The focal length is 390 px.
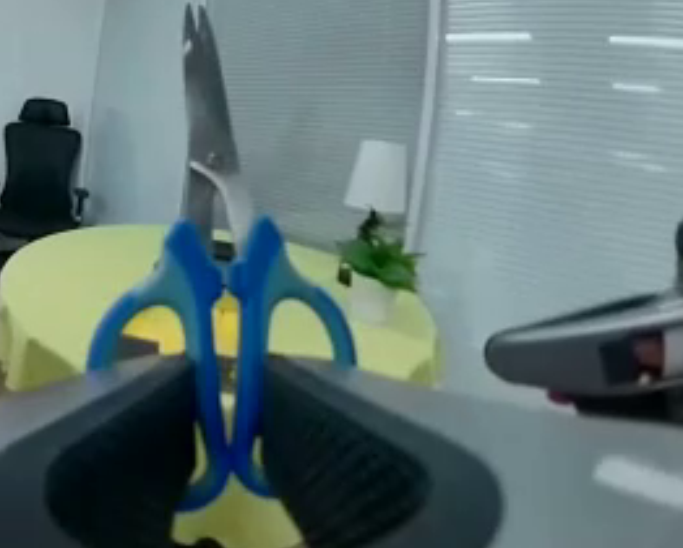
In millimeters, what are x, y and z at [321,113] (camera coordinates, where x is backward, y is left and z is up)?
(-1335, 49, 561)

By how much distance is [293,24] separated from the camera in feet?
4.30

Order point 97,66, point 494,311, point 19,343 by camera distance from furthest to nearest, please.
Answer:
point 97,66, point 494,311, point 19,343

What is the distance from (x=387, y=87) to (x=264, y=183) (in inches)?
23.66

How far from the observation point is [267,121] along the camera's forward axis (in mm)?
1447

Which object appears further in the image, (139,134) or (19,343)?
(139,134)

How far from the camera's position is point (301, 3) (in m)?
1.28

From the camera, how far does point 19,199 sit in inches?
74.36

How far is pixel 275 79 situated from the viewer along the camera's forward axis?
139.5cm

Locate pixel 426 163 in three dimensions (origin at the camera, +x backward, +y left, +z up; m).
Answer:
(-1.194, -0.265, 0.321)

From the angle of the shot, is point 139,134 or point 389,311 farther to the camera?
point 139,134

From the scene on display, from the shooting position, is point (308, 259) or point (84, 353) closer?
point (84, 353)

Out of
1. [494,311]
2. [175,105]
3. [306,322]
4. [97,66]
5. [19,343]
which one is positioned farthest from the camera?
[97,66]

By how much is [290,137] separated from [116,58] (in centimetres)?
148.5

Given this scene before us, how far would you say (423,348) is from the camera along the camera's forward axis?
0.79 metres

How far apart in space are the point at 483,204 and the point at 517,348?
1.04 meters

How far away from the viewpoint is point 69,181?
2.08m

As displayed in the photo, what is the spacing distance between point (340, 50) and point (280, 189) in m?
0.56

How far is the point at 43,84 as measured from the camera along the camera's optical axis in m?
1.88

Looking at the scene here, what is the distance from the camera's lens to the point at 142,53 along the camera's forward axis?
5.749 ft

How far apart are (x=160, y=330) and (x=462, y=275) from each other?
894mm

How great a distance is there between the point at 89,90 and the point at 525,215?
261.7 centimetres

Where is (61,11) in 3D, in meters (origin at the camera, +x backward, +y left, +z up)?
(-1.772, 1.822, 1.722)
